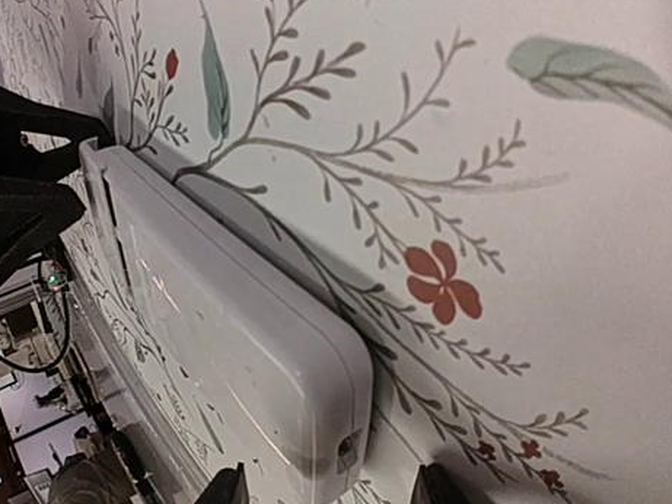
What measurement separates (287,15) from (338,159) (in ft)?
0.088

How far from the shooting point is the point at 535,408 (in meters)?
0.068

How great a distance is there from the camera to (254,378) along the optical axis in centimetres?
9.6

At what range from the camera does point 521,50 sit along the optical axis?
0.167 feet

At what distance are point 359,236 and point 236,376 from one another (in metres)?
0.044

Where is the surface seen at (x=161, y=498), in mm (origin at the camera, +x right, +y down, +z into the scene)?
(-287, 412, 723)

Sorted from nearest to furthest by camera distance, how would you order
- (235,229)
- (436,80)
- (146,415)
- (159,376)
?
(436,80) < (235,229) < (159,376) < (146,415)

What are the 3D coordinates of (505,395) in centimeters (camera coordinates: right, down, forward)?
(2.6, 2.2, 7.3)

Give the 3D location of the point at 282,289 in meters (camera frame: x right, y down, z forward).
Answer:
(-0.011, 0.007, 0.098)

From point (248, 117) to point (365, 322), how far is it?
48 mm

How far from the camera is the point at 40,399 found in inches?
137.64

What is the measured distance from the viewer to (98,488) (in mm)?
2278

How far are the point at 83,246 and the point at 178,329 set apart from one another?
0.795ft

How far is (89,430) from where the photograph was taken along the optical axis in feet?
11.192

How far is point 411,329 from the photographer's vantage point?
0.276 ft

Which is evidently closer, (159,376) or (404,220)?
(404,220)

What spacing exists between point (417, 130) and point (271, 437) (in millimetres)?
73

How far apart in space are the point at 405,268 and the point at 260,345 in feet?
0.099

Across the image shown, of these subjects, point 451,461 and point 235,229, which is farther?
point 235,229

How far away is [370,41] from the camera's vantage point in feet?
0.220

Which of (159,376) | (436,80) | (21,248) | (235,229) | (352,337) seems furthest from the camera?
(159,376)

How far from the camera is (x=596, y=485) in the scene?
63 millimetres

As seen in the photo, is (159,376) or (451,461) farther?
(159,376)
